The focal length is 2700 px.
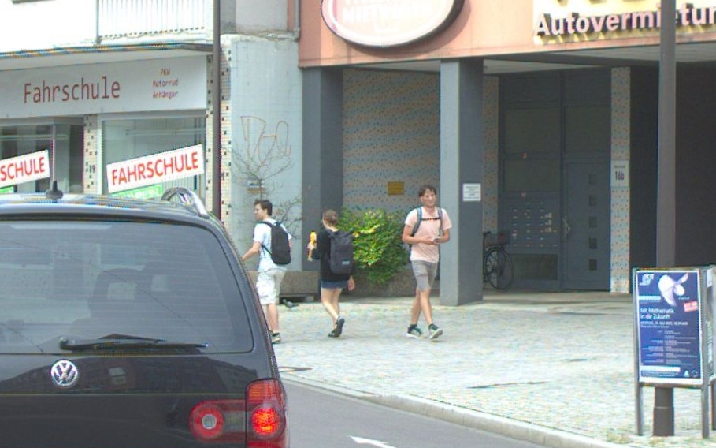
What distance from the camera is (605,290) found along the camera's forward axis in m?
42.3

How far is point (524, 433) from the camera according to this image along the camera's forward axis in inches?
876

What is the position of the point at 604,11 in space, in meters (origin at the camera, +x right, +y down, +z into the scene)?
(3.34, -2.87, 36.83)

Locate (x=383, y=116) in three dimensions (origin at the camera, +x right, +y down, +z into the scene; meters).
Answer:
(0.40, -1.68, 42.32)

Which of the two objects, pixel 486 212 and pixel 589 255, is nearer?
pixel 486 212

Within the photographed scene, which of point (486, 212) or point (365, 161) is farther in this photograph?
point (365, 161)

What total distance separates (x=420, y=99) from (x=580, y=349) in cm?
1231

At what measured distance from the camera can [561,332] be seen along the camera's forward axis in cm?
3356

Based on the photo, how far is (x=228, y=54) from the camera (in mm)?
40655

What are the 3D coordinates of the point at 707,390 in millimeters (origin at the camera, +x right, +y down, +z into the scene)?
(2614, 1236, 20311)

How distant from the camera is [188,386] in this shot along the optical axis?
29.6 ft

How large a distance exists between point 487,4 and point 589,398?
50.0 feet

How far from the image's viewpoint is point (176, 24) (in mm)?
42127

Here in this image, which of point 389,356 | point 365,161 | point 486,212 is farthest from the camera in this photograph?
point 365,161

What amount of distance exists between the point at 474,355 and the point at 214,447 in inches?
862

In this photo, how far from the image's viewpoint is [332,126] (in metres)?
41.3

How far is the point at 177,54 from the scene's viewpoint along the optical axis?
4075cm

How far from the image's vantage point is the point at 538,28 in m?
37.8

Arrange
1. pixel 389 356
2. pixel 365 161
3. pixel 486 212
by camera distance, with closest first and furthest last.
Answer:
pixel 389 356 → pixel 486 212 → pixel 365 161

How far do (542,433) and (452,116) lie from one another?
2173 centimetres

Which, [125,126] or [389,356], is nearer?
[389,356]

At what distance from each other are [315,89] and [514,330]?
8.40 meters

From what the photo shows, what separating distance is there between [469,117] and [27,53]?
9676 mm
